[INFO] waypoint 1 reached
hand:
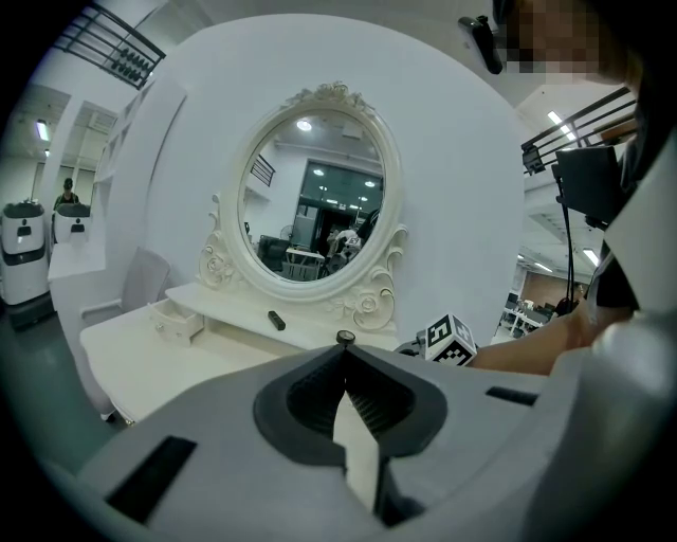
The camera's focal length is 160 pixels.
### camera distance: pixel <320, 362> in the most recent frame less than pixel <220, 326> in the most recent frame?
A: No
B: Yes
B

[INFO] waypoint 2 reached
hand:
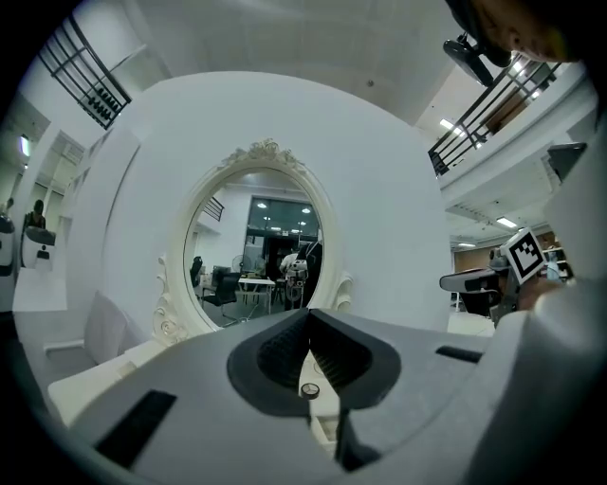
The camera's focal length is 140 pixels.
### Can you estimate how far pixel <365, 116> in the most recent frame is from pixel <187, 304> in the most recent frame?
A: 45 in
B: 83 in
A

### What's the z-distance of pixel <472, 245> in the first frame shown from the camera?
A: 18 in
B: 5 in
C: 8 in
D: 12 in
A

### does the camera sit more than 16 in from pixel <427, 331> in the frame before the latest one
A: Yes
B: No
B

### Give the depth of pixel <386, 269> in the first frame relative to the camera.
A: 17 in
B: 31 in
A

